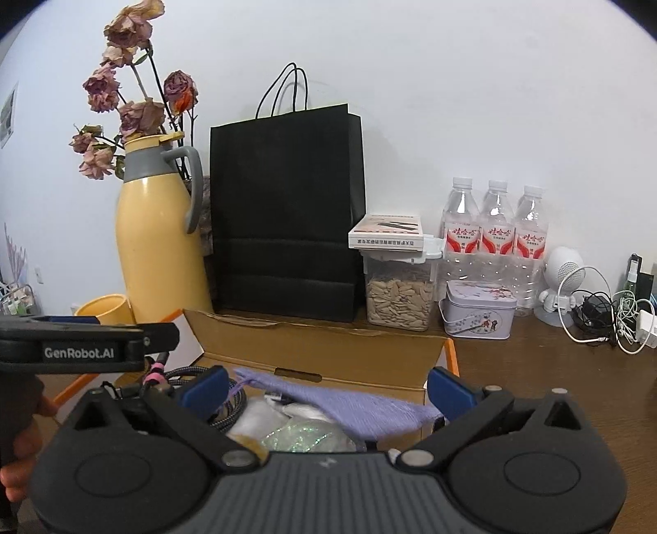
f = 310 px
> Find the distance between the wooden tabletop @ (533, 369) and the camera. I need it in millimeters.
The depth is 329 mm.
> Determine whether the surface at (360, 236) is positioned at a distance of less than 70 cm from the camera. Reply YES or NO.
YES
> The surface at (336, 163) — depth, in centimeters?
It's roughly 39.6 cm from the lens.
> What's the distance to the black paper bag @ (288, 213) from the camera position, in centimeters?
Depth: 45.3 cm.
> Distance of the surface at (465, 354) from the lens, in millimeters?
Approximately 380 mm.
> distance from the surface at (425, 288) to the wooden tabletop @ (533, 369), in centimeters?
Straight line: 19.2 cm.
